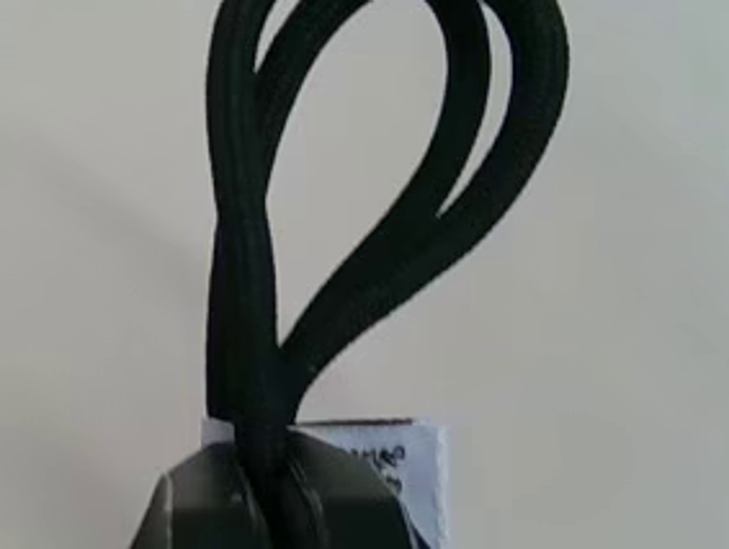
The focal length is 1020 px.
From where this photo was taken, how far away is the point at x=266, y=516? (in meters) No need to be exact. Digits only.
0.08
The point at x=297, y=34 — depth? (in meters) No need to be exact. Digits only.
0.09
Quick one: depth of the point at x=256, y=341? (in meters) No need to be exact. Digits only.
0.08
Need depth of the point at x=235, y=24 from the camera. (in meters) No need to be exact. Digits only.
0.08
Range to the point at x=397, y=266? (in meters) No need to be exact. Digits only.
0.09
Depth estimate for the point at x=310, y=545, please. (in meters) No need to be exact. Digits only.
0.07
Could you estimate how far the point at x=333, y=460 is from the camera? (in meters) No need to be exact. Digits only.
0.08
